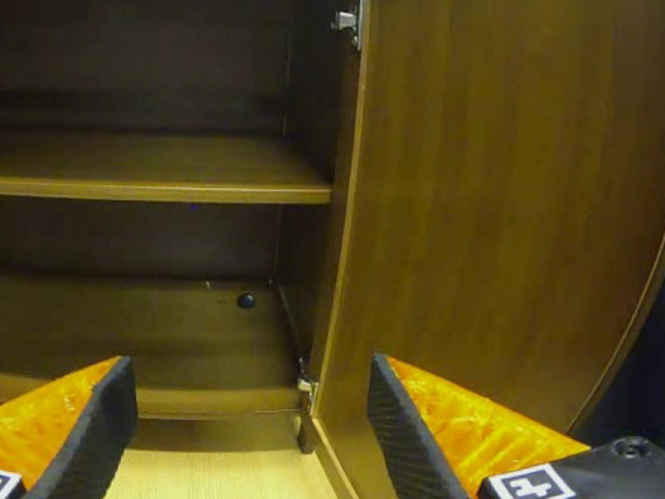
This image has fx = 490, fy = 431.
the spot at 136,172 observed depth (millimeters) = 385
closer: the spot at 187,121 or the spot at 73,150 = spot at 73,150
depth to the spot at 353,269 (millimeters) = 373
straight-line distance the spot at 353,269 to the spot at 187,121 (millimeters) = 393
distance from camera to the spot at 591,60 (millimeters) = 138
